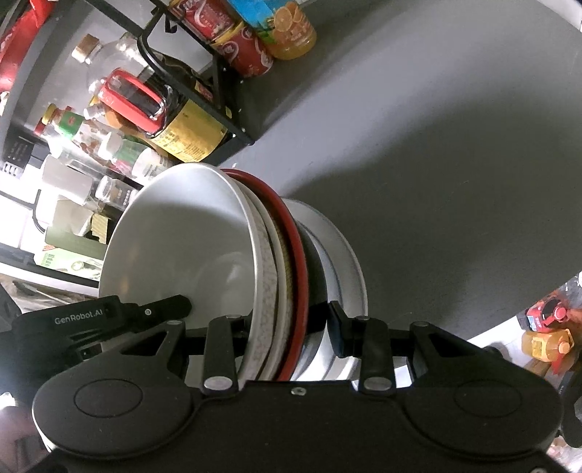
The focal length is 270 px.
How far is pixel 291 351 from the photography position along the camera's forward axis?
100 millimetres

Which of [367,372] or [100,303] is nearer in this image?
[367,372]

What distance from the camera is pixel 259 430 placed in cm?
4.1

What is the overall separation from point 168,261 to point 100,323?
0.074 m

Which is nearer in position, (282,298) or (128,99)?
(282,298)

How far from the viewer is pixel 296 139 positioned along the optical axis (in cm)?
29.3

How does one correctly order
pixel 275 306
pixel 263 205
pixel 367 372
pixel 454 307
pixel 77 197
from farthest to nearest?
pixel 77 197 > pixel 454 307 > pixel 263 205 > pixel 275 306 > pixel 367 372

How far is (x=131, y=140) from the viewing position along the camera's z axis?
0.309 meters

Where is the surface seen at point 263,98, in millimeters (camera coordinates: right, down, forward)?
(-50, -202, 346)

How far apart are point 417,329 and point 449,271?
129mm

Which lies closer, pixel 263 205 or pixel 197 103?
pixel 263 205

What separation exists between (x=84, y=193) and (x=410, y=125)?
46.8cm

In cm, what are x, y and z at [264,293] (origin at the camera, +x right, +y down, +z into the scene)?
(-1.2, 2.0, 9.5)

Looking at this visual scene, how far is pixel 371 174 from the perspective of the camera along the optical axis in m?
0.238

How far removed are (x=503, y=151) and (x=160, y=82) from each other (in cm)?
35.9

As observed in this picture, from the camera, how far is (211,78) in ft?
1.195

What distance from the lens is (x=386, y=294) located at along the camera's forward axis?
205mm

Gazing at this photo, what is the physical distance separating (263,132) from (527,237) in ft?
1.025

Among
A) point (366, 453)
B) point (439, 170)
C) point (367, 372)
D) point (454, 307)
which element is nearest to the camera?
point (366, 453)

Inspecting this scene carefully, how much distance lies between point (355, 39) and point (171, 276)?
1.238 feet

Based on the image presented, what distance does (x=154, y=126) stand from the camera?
0.848 feet

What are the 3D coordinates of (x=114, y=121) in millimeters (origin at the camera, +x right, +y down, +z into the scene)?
(-248, -158, 274)

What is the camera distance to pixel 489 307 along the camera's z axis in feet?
0.529
